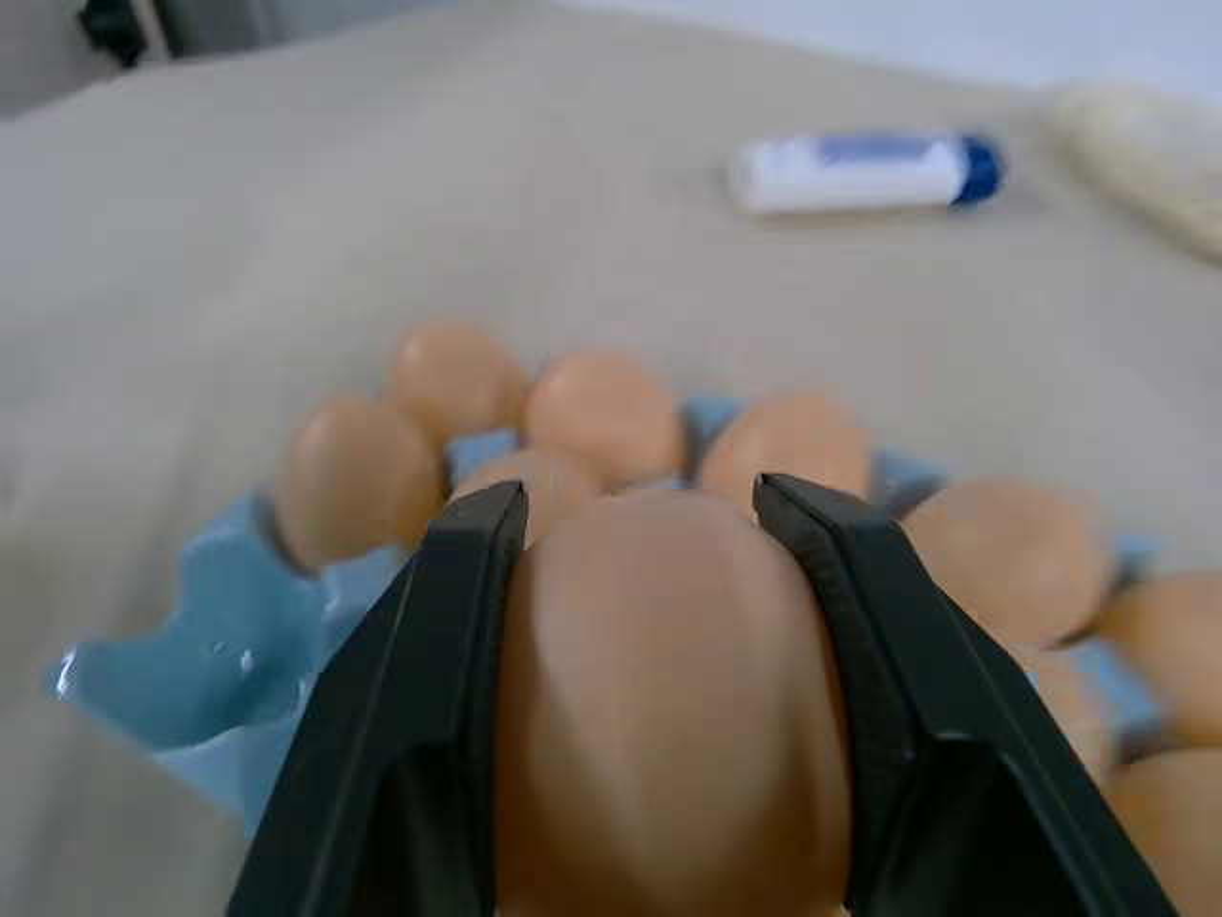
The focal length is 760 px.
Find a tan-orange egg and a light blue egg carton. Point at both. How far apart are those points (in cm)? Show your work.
Tan-orange egg: pixel (358, 488), depth ≈ 18.7 cm
Light blue egg carton: pixel (210, 692), depth ≈ 17.3 cm
Difference across the image ≈ 5.6 cm
Depth difference = 18.7 − 17.3 = 1.4 cm
Total distance = √(difference across the image² + depth difference²) = √(5.6² + 1.4²) = 5.8 cm
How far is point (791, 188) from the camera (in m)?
0.389
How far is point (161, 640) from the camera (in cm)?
17.2
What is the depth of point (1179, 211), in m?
0.377
